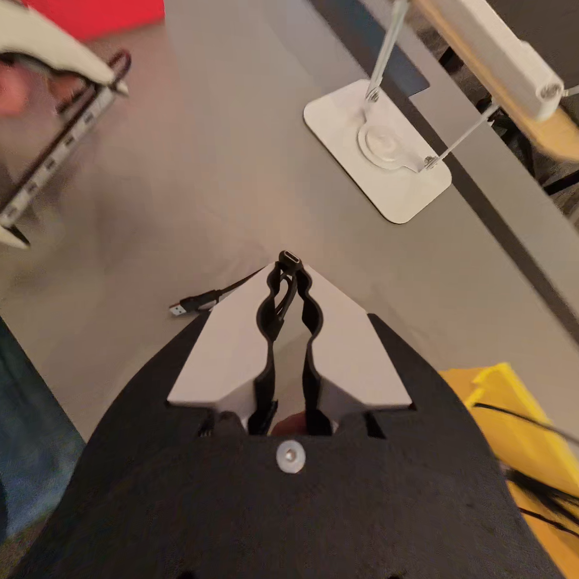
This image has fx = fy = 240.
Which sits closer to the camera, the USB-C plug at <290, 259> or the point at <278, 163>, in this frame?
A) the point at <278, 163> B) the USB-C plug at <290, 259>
B)

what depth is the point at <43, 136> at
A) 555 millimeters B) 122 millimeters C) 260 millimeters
C)

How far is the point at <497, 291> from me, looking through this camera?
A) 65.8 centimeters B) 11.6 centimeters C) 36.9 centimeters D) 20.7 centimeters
C)

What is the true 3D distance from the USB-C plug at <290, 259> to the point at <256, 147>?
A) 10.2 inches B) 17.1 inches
A)

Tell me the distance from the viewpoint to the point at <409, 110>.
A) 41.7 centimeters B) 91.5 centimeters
A)

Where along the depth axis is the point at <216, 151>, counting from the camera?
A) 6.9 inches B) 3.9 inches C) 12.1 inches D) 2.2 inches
C)

